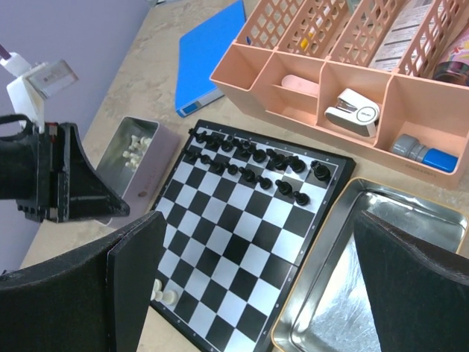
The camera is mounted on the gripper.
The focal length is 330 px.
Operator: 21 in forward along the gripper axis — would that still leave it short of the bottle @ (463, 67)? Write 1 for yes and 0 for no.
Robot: 0
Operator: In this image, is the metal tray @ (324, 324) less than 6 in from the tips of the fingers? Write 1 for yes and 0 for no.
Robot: 0
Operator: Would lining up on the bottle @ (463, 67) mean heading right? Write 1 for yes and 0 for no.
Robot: 1
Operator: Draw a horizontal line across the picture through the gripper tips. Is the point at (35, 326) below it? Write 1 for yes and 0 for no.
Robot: 1
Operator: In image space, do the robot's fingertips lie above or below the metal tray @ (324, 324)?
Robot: above
